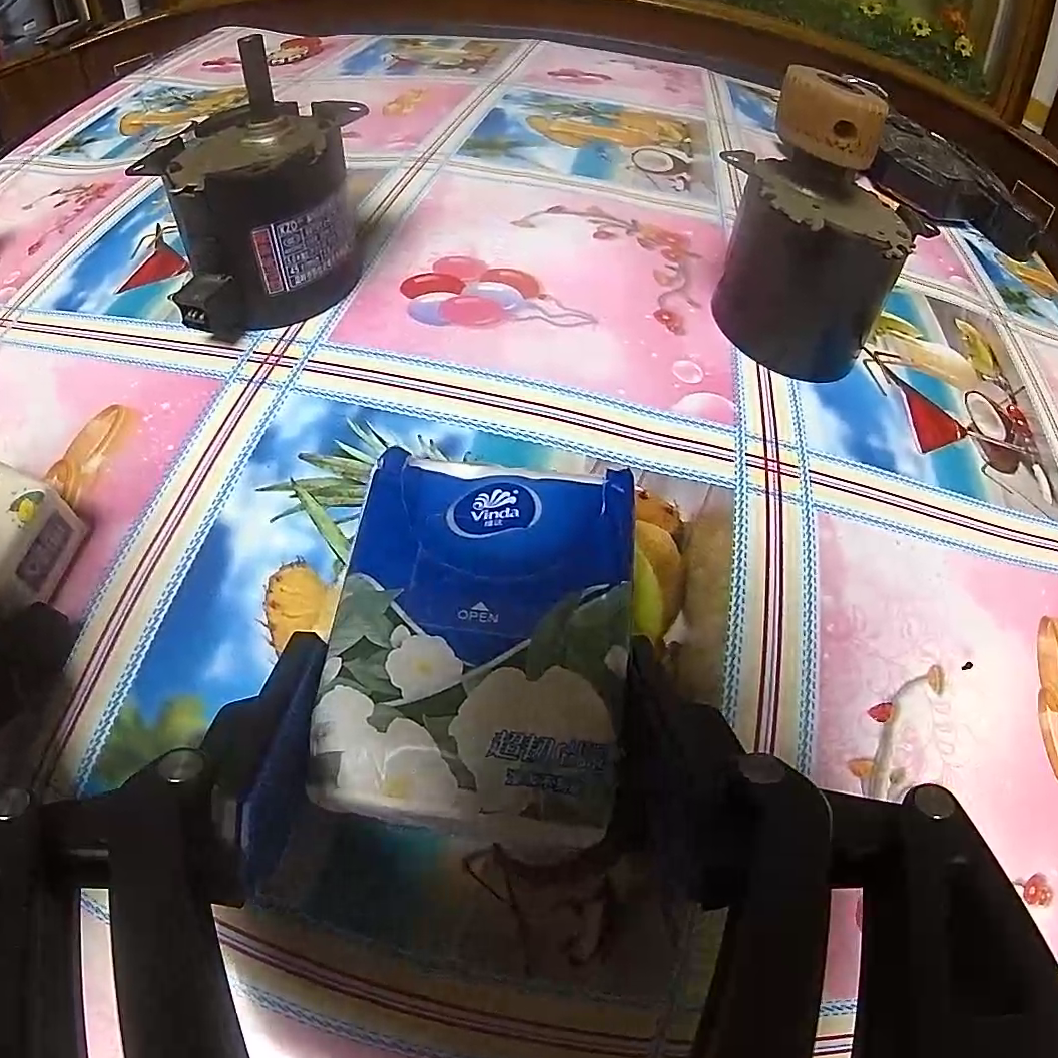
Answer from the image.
How wide does the blue Vinda tissue pack measure (inches)? Digits only.
Answer:
2.1
Where along the depth axis is the blue Vinda tissue pack, counting from the camera (inches)? Digits only.
Answer:
3.8
